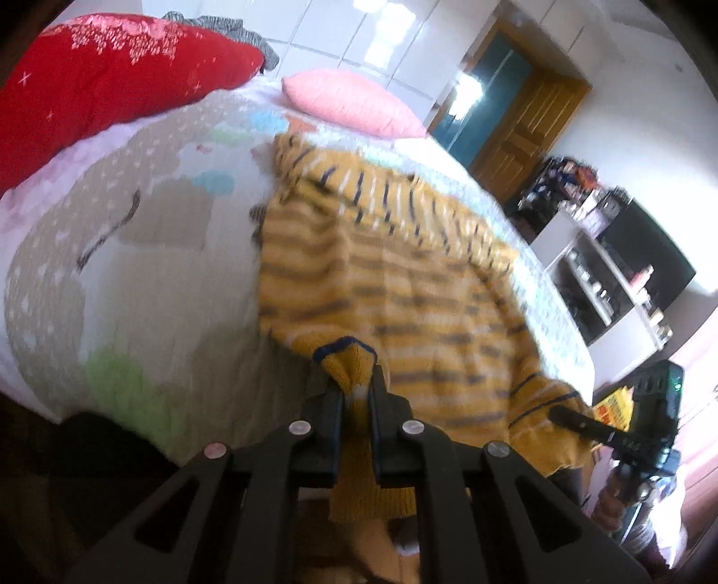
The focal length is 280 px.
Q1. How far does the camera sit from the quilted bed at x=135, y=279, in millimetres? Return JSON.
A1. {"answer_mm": 152}

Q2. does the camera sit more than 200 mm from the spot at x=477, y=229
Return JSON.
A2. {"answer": true}

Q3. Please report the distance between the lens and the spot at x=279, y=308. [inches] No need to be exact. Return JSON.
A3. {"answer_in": 7}

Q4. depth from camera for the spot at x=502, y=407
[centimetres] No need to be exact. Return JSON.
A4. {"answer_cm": 20}

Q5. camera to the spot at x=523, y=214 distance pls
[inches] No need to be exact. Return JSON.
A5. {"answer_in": 84}

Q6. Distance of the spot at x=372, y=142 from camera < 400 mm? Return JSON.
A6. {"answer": false}

